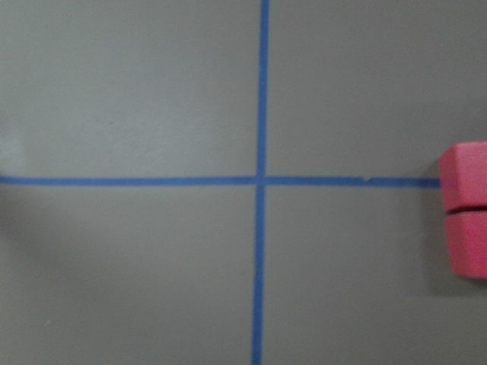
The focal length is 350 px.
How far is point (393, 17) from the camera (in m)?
0.357
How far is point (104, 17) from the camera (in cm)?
44.8
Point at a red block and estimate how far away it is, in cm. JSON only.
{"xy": [464, 163], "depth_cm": 27.2}
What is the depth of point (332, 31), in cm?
37.0
